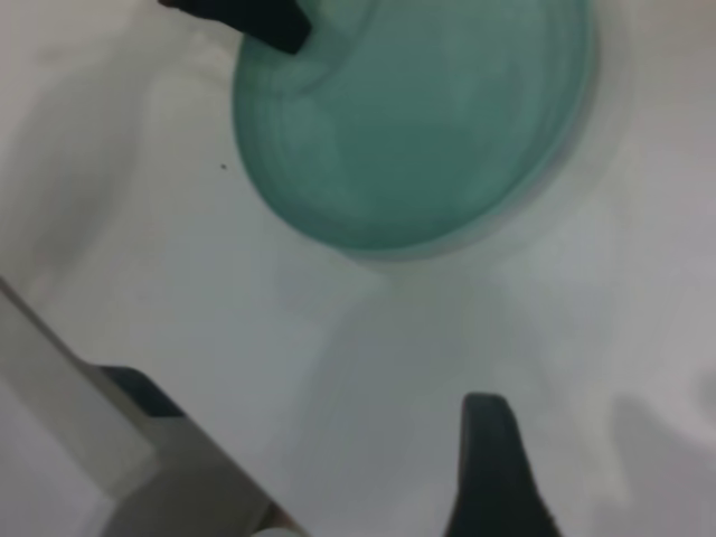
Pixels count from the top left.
Operator: Under 480 millimetres from the camera, pixel (371, 252)?
Robot: yep
Operator: Pixel (52, 134) — depth? Answer in a sentence.
Robot: Pixel (52, 134) sits 506 millimetres from the camera.
Operator: What depth would a depth sensor at the camera report for pixel (470, 114)? Answer in a sentence.
Robot: From the lens, pixel (470, 114) is about 346 millimetres away.
Operator: I need to know: is pixel (540, 339) over 160 millimetres from the camera?
Robot: yep
Operator: What's the range from the camera to pixel (293, 358)? Answer in a sentence.
Robot: From where the picture was taken, pixel (293, 358) is about 376 millimetres away.
Operator: Pixel (140, 215) closer than 1000 millimetres to the lens?
Robot: yep
